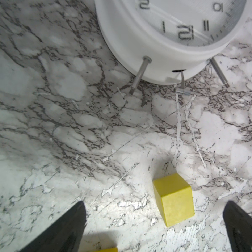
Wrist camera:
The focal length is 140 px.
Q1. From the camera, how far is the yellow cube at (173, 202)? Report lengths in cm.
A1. 11.8

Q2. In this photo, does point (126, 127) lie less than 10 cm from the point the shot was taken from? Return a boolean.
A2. False

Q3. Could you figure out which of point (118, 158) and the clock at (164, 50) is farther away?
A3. point (118, 158)

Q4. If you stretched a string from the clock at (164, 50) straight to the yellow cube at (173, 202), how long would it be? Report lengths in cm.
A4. 11.4

